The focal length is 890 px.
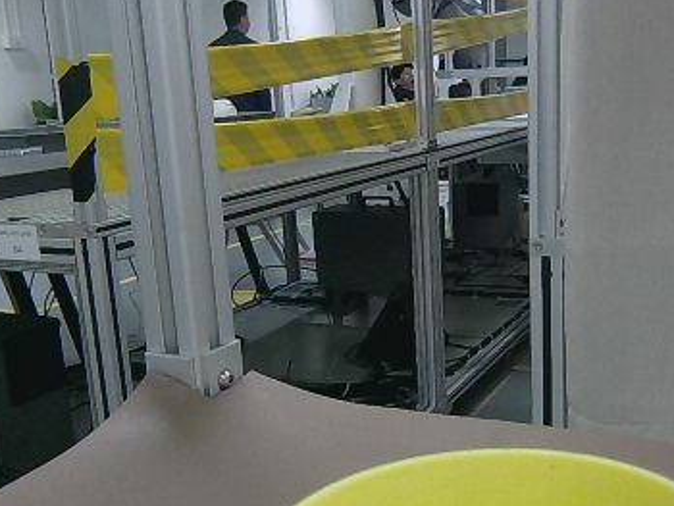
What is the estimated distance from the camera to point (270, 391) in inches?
19.13

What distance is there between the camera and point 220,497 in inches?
14.82

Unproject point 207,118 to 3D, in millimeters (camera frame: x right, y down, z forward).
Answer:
(-62, -65, 443)

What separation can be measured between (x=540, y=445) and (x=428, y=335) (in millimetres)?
1851

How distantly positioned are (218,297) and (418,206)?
67.95 inches

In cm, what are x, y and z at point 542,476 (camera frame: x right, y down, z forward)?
(3.4, 3.7, 14.6)

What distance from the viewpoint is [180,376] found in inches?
18.00

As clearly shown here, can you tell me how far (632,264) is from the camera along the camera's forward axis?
87.3cm

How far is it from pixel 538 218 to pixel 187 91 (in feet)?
1.891

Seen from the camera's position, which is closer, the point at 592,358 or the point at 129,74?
the point at 129,74

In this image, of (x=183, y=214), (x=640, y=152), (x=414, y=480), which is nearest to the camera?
(x=414, y=480)

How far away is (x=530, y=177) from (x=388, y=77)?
127.1 cm

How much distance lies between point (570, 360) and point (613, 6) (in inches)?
13.98

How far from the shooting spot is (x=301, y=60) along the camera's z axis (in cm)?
170.3

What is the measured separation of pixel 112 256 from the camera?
123.9 cm

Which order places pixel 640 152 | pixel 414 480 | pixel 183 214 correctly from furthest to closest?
1. pixel 640 152
2. pixel 183 214
3. pixel 414 480

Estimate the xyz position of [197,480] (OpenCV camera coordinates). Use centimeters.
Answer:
(-6.1, 10.0, 39.5)

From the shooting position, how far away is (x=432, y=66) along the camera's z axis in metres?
2.118

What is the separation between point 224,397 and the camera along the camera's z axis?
476 mm

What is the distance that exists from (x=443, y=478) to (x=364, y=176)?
1.701 meters

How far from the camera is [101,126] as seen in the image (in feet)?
4.064

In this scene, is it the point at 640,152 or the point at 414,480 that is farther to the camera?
the point at 640,152
